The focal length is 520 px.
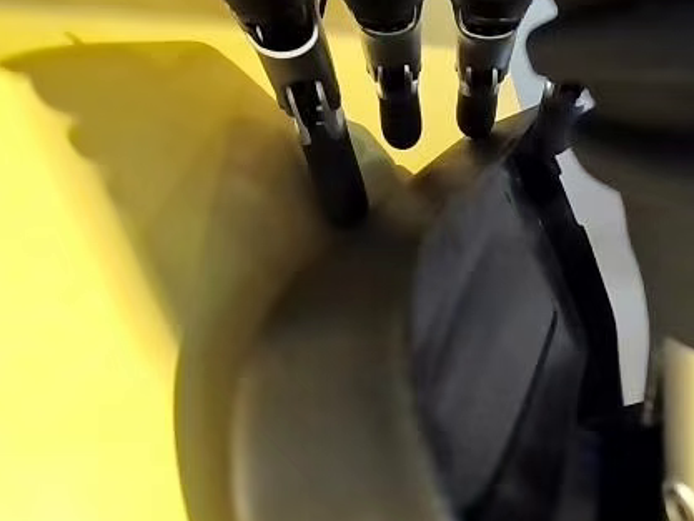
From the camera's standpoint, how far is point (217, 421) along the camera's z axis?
0.120 meters

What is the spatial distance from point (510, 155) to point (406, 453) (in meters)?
0.101

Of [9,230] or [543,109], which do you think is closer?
[9,230]

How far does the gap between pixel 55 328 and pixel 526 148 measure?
0.424ft

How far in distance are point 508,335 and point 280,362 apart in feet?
0.165

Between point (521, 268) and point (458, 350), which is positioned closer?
point (458, 350)

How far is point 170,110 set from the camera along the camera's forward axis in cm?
13.0

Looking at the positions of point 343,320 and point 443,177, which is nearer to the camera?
point 343,320

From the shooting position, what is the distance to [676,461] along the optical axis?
6.3 centimetres

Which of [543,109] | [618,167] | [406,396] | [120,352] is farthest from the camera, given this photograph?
[543,109]

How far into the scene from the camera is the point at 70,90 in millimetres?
118

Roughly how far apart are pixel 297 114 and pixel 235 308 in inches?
1.93

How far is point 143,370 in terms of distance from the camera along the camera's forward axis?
0.376ft

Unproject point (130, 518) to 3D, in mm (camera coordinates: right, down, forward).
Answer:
(-41, 50, 108)

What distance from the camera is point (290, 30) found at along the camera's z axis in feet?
0.352

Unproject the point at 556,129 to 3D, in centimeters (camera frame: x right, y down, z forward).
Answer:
(6.6, -4.1, 15.6)

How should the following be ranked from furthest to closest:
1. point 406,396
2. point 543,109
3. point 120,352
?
point 543,109, point 120,352, point 406,396

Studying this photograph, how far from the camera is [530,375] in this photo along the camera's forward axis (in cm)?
11.4

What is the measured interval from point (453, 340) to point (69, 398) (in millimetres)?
73

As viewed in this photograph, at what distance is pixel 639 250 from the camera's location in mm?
62

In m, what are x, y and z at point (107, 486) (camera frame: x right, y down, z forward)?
(-0.045, 0.043, 0.107)

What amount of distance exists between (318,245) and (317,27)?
0.182 feet

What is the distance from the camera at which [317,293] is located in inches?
4.68
